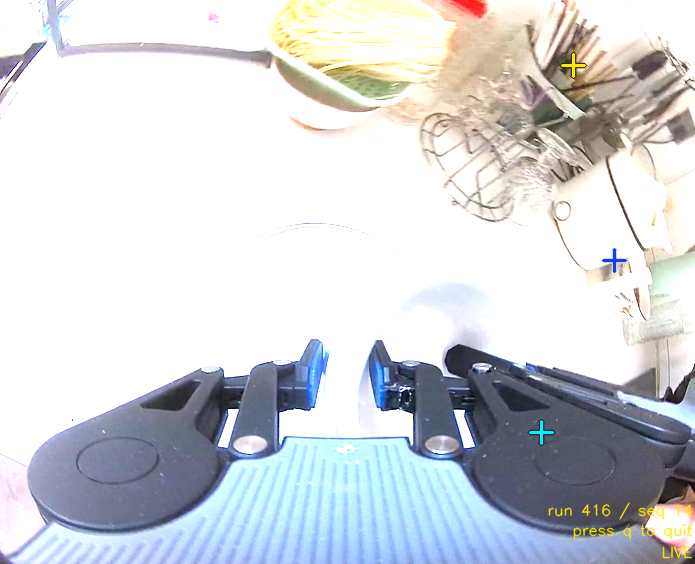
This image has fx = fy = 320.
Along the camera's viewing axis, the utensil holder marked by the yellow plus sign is 32.5 centimetres out.
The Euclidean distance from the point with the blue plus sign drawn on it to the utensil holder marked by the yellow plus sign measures 32.8 centimetres.
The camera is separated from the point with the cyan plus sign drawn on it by 5.7 centimetres.
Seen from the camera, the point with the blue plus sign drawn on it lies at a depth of 41.5 centimetres.
